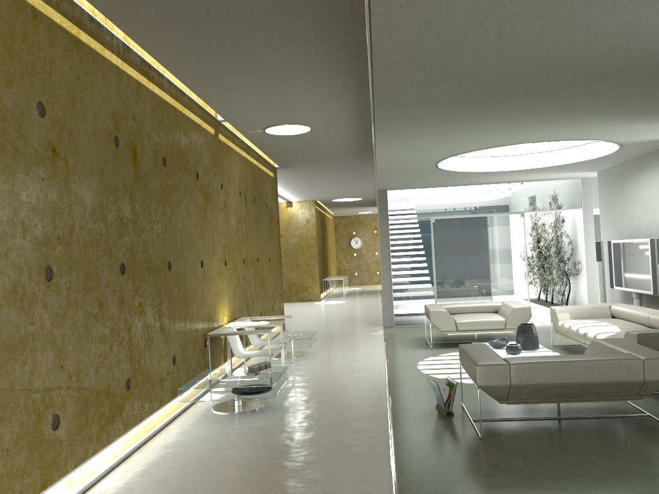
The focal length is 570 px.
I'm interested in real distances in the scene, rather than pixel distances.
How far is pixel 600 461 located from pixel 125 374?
3462 millimetres

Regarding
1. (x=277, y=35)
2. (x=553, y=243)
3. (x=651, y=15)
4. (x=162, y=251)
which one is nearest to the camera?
(x=651, y=15)

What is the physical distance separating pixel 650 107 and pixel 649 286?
11.3 ft

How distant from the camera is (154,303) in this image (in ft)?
16.6

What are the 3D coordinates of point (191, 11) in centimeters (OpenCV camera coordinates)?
(-101, -172, 417)

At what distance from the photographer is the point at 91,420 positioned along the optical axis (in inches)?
152

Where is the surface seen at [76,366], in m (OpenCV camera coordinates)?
(-1.65, 0.78, 3.72)

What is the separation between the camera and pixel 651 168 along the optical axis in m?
8.13

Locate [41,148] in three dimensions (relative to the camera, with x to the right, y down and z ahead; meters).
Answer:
(-1.74, -0.59, 3.46)

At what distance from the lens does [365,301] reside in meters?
17.6

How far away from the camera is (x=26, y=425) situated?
3.17 meters

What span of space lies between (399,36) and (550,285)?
33.7 ft

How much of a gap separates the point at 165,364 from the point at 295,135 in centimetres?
444

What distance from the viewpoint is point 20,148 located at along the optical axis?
10.7ft

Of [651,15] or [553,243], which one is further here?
[553,243]

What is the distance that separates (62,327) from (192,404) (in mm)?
2623

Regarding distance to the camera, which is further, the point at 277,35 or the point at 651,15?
the point at 277,35

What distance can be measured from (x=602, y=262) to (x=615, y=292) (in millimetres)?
576

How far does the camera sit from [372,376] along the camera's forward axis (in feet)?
22.3

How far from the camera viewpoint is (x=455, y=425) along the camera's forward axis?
4750mm

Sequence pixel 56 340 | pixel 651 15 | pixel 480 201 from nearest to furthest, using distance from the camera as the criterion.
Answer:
pixel 651 15
pixel 56 340
pixel 480 201

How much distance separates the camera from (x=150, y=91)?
5.21 metres

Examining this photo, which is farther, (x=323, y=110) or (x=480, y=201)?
(x=480, y=201)
